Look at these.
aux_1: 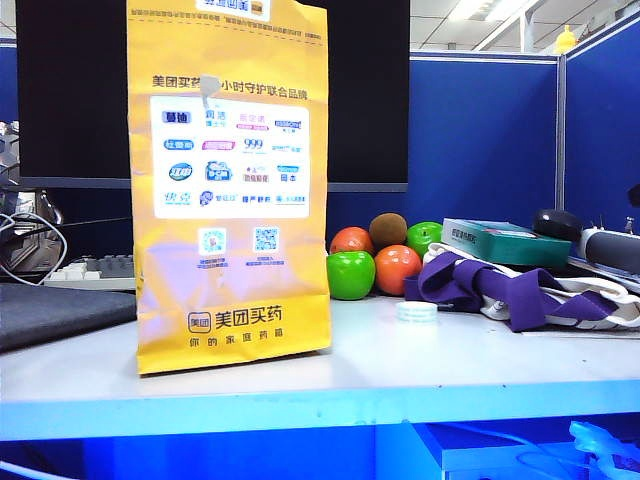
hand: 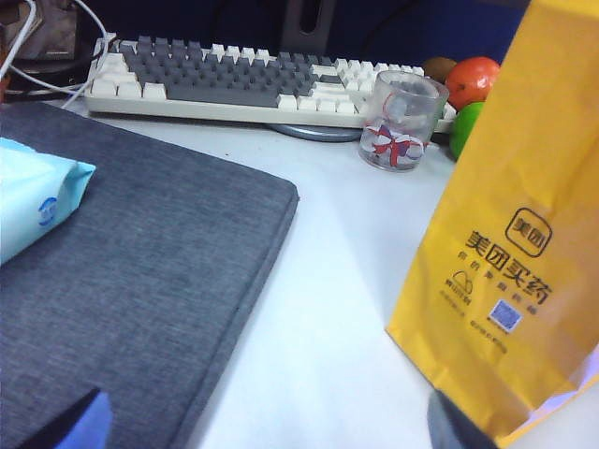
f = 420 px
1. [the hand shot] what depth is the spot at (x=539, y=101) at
0.174 m
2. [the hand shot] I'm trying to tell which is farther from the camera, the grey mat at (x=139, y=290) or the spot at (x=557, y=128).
the grey mat at (x=139, y=290)
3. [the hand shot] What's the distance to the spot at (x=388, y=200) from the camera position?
0.429 m
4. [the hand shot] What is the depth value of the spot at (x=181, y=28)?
0.566 m
